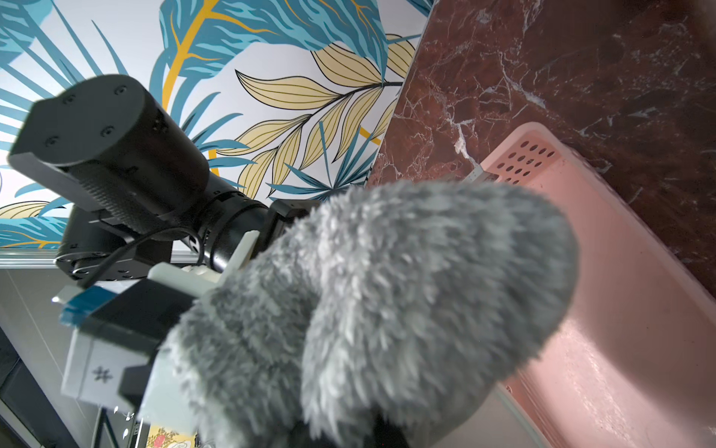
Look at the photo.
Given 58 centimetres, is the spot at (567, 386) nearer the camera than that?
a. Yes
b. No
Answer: a
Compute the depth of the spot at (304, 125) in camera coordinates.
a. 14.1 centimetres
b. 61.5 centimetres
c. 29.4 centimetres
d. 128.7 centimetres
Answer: b
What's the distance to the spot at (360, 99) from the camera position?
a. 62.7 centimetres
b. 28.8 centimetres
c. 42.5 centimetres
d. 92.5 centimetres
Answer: a
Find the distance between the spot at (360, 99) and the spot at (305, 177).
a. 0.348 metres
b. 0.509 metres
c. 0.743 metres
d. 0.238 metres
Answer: d
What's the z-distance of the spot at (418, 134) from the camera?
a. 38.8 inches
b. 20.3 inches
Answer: b
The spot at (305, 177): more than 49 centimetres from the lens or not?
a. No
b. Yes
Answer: b
